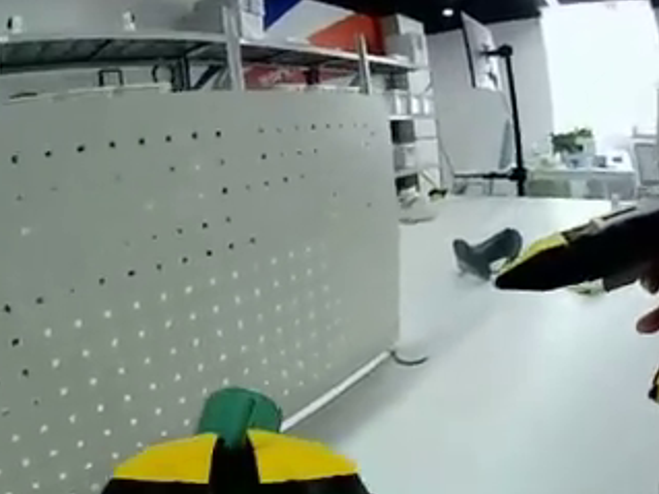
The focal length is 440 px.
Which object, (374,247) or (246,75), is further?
(246,75)

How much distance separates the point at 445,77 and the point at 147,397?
19.014 ft

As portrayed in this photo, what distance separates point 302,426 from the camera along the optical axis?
0.48 meters

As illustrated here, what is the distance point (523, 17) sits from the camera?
16.146ft

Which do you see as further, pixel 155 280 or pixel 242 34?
pixel 242 34

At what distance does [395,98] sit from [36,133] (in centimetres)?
426.1

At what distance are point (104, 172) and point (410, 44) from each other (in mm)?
5109

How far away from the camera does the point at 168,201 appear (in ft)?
1.10

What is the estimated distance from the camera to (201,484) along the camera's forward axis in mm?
74

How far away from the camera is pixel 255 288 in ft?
1.38

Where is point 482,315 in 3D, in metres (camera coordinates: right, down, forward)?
(0.281, 0.122, 0.754)

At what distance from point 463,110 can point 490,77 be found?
11.126ft

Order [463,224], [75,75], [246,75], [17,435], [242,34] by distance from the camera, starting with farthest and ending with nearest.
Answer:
[246,75], [242,34], [75,75], [463,224], [17,435]

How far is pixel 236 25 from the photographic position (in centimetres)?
263.4

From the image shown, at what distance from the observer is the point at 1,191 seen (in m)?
0.23

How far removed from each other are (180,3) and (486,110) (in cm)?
382.7

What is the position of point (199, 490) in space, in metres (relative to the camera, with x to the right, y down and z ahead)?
(-0.022, 0.047, 0.072)

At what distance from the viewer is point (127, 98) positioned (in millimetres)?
297

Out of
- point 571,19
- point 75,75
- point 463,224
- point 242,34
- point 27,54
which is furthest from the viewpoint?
point 571,19

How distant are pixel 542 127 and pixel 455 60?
1.43 meters

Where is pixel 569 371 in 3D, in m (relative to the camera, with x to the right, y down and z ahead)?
(0.347, 0.170, 0.533)

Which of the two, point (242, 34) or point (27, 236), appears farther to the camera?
point (242, 34)

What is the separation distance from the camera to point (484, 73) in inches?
78.04
